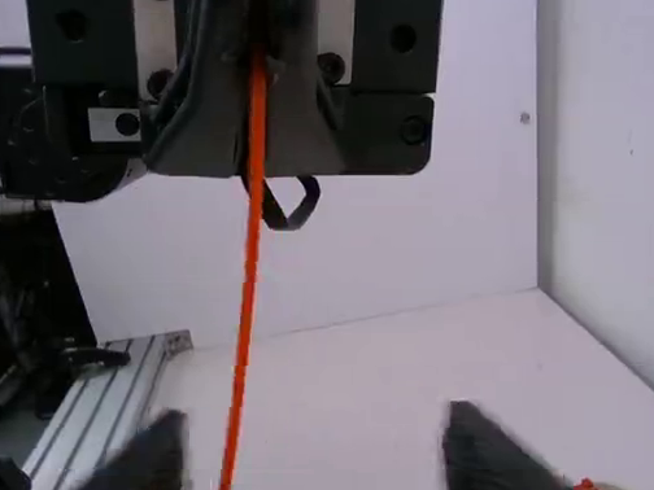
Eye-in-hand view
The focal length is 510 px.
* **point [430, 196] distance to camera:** 82.2 cm.
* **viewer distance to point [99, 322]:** 84.5 cm.
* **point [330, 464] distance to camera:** 59.1 cm.
